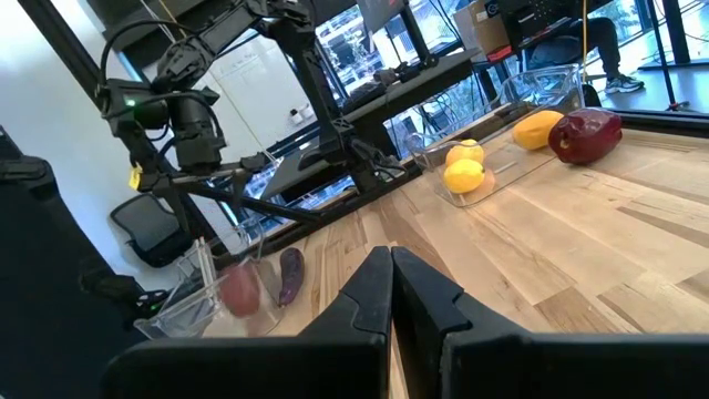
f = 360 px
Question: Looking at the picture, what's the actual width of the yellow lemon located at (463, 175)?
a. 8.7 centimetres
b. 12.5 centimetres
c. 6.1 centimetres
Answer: c.

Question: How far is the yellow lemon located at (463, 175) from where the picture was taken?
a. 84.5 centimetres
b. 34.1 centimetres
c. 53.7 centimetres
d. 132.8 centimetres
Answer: c.

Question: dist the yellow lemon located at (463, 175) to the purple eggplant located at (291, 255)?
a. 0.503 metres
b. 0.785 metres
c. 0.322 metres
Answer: c.

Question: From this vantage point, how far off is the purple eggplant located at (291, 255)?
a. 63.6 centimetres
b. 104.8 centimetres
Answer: a.

